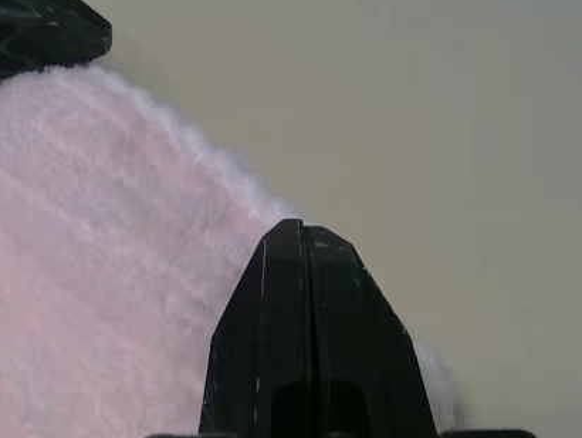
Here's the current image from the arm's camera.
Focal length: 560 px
more distant of the spot at <310, 350> / the spot at <334, 158>:
The spot at <334, 158>
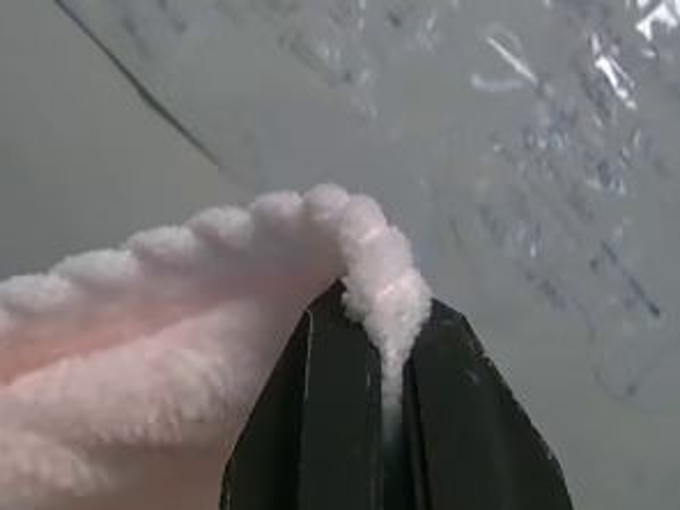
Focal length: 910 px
more distant of the spot at <104, 207> / the spot at <430, 368>:
The spot at <104, 207>
